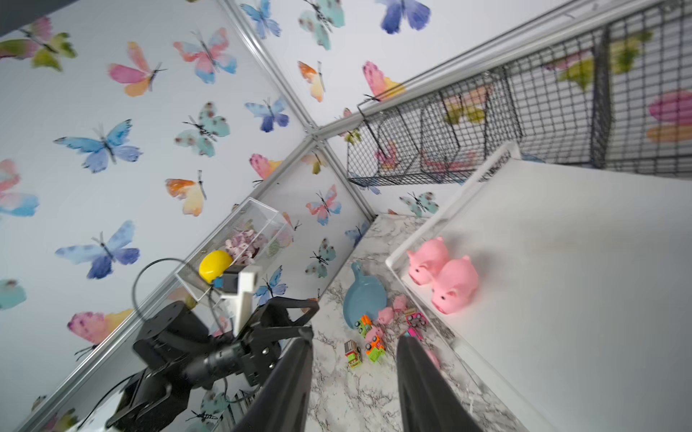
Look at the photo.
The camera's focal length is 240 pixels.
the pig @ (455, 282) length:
0.05 meters
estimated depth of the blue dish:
0.73 meters
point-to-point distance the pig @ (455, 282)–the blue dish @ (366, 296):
0.56 meters
